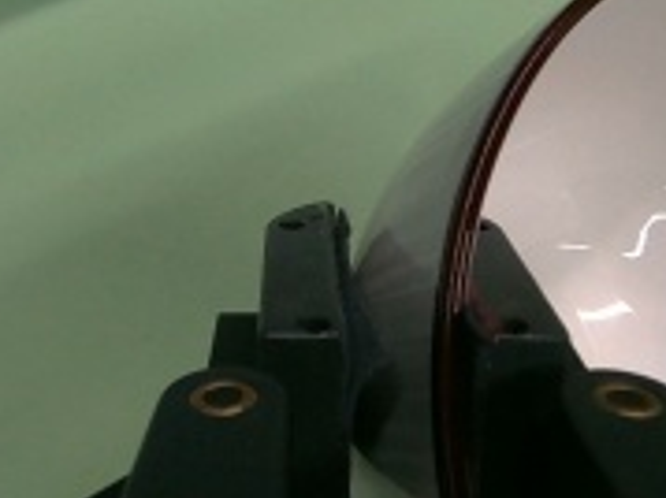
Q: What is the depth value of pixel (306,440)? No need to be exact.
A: Approximately 8 cm.
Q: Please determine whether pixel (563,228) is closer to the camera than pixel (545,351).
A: no
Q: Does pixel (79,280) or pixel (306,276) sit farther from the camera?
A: Pixel (79,280) is the more distant one.
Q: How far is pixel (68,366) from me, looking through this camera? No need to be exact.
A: Around 17 cm.
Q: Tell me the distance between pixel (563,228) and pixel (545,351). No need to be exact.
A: About 9 cm apart.
